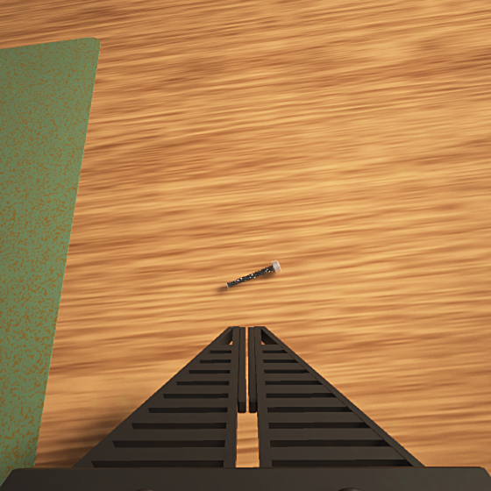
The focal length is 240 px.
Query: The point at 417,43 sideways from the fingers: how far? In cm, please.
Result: 14.3 to the right
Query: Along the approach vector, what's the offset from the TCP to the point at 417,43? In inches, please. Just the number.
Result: 7.1
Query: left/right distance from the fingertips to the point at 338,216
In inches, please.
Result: 2.4 to the right
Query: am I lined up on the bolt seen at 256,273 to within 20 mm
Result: yes
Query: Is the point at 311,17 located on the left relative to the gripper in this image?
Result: no
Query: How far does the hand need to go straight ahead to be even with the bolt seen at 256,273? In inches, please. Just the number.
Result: 2.1
